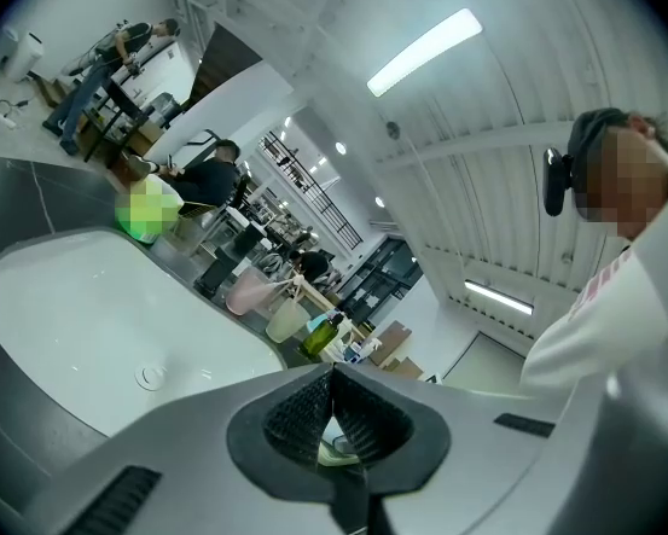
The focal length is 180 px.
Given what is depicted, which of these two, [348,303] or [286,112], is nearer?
[286,112]

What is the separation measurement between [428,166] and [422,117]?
621 mm

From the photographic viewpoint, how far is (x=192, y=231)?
75.32 inches

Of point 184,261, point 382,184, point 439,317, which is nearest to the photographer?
point 184,261

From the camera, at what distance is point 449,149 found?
1.447 meters

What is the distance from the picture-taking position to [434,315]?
13.585ft

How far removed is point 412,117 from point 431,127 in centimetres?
24.5

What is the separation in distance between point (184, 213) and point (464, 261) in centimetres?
380.3

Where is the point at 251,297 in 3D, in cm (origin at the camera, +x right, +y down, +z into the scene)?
(-18.0, 6.6, 37.4)

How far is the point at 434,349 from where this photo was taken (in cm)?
366.8

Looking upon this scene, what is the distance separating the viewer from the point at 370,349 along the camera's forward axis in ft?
3.684

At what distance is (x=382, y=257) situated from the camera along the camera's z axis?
4617 mm

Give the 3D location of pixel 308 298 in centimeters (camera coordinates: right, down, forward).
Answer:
(-28.1, 35.0, 198.6)

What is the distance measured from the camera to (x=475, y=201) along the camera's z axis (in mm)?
1813

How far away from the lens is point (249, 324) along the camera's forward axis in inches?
14.78

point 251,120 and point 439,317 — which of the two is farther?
point 439,317

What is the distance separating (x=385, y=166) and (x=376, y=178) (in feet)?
0.892

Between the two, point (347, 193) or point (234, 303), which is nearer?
point (234, 303)

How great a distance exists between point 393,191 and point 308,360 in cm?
297.9

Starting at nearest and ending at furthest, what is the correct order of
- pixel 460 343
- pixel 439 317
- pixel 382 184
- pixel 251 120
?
pixel 251 120, pixel 382 184, pixel 460 343, pixel 439 317

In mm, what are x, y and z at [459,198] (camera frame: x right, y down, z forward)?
(1591, -880, 1987)

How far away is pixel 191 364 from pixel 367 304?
472.0 centimetres

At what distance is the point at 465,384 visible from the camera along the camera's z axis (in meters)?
2.858
